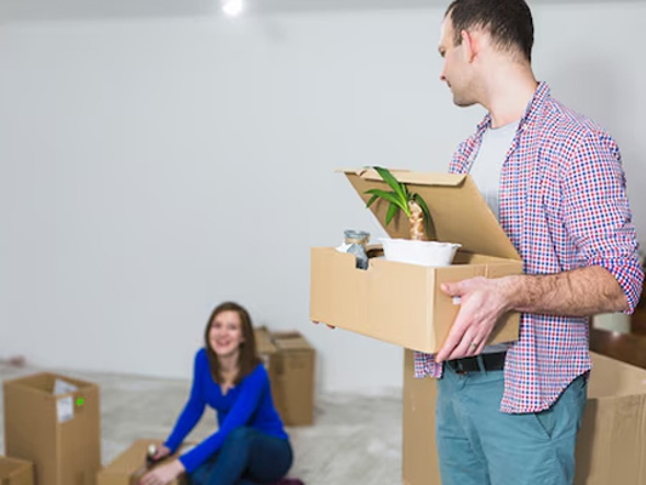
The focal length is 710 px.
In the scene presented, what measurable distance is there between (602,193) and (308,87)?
8.79 feet

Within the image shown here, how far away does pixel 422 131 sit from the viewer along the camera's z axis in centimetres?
356

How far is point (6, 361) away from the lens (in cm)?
420

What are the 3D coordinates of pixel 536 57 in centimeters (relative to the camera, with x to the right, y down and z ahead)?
(101, -87, 337)

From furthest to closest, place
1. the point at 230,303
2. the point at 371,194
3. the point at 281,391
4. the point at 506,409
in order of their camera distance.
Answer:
the point at 281,391
the point at 230,303
the point at 371,194
the point at 506,409

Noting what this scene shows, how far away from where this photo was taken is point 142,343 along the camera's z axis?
157 inches

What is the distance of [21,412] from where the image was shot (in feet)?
7.81

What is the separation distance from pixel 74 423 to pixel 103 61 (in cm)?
227

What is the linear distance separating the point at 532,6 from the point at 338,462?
225 cm

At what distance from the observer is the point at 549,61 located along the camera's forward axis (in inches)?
133

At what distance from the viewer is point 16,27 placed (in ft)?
13.2

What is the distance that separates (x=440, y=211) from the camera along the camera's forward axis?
1.29m

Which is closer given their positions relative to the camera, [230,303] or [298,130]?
[230,303]

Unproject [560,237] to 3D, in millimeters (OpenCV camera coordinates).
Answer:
(408, -9, 1223)

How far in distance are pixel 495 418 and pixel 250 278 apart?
2.66 metres

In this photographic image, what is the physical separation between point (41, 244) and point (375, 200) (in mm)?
3193

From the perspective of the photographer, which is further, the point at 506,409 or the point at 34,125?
the point at 34,125

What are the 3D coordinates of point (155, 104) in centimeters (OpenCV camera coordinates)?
(-90, -74, 385)

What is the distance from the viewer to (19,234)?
13.6 ft

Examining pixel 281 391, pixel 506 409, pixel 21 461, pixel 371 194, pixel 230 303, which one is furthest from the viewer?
pixel 281 391

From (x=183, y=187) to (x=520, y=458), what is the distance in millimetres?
2929

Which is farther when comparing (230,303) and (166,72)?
(166,72)

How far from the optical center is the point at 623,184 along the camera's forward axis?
1154mm
